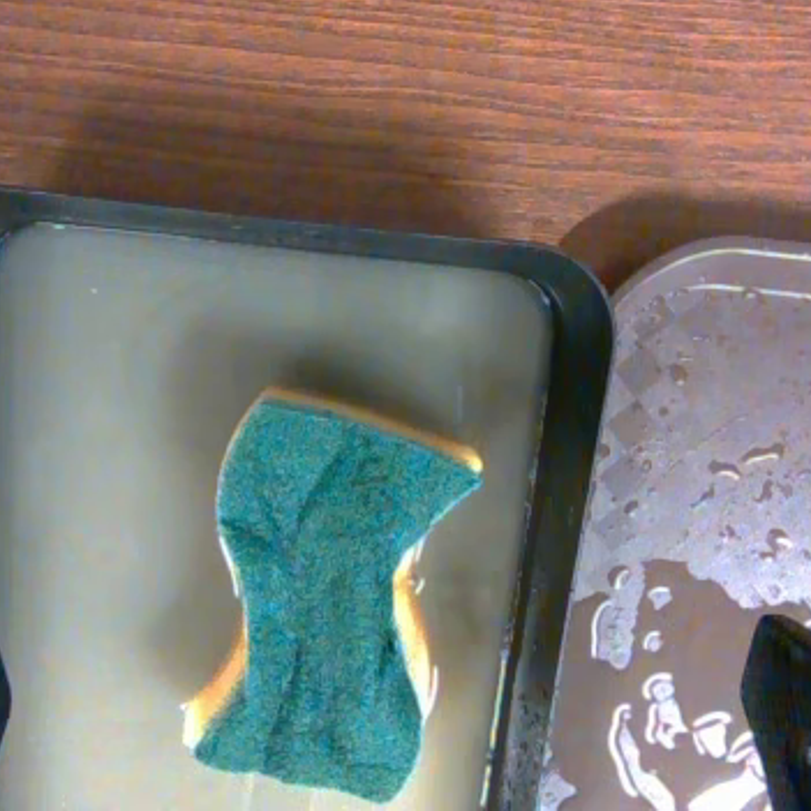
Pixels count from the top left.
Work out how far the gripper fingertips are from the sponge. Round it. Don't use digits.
twelve centimetres
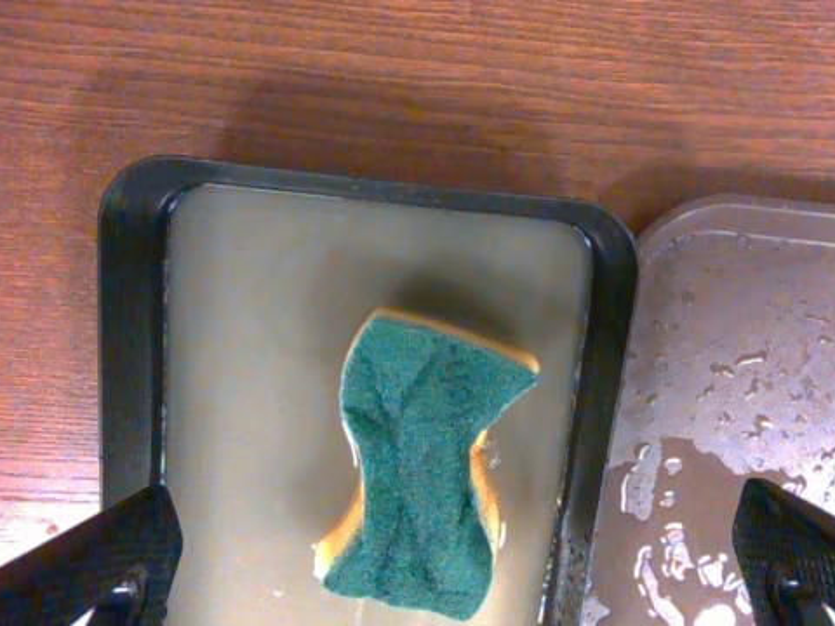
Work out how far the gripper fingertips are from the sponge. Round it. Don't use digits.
twelve centimetres
